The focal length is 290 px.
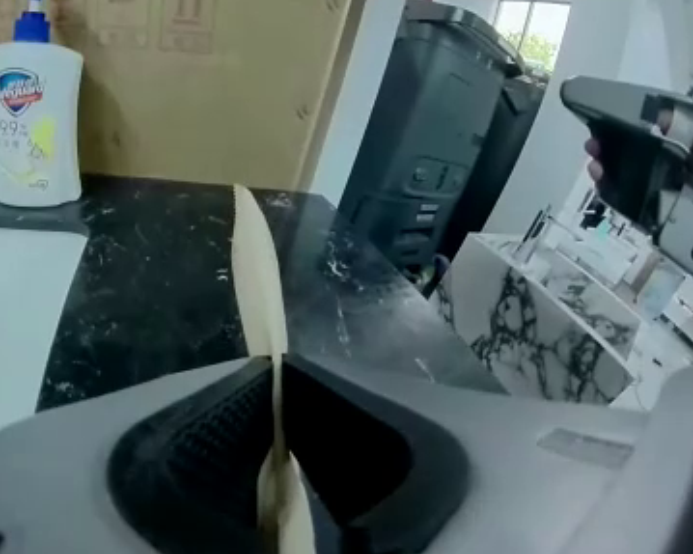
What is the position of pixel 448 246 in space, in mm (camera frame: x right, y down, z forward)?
(480, -134, 1386)

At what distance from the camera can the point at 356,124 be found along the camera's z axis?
0.60 meters

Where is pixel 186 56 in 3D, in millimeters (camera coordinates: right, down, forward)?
(-142, -206, 194)

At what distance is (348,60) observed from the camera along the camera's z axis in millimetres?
496

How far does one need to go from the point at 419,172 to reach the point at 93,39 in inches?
34.91

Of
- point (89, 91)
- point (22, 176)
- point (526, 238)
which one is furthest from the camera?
point (526, 238)

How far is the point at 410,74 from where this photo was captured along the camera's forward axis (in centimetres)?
70.3

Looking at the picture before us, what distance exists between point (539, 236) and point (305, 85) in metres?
0.75

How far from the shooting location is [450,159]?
3.074 ft

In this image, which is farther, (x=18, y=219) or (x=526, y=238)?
(x=526, y=238)

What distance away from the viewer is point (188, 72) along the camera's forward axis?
20.7cm

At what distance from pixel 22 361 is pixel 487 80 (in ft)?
3.89

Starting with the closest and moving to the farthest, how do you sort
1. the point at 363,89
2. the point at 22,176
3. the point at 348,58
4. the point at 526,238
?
the point at 22,176
the point at 348,58
the point at 363,89
the point at 526,238

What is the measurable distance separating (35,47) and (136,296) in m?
0.21

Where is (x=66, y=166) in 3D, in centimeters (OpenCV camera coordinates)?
(-23.6, -8.7, 16.2)

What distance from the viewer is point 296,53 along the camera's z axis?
0.791 ft

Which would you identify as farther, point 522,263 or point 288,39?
point 522,263

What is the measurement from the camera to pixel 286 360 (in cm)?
10.7

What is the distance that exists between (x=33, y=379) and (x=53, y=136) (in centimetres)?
19.0

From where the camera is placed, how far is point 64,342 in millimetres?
115

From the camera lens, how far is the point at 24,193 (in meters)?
0.14

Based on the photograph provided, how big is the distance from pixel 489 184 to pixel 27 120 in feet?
4.79

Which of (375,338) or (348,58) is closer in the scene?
(375,338)
